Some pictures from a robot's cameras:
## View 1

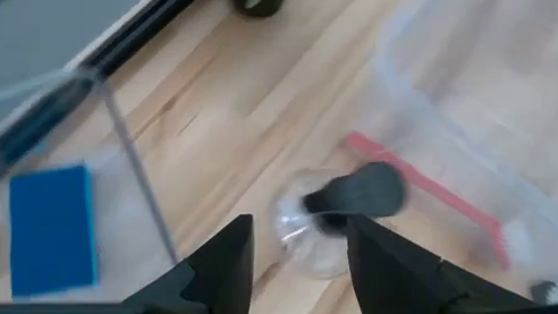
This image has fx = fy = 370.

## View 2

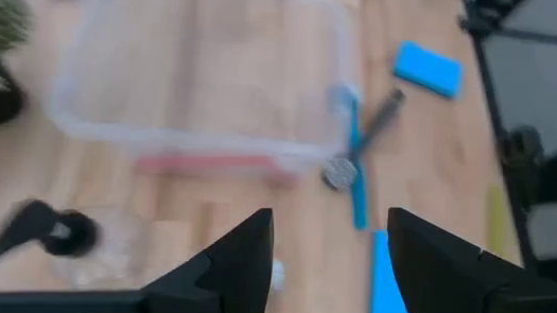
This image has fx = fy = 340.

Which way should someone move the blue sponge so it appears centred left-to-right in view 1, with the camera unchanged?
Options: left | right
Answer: right
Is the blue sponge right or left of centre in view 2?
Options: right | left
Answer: right
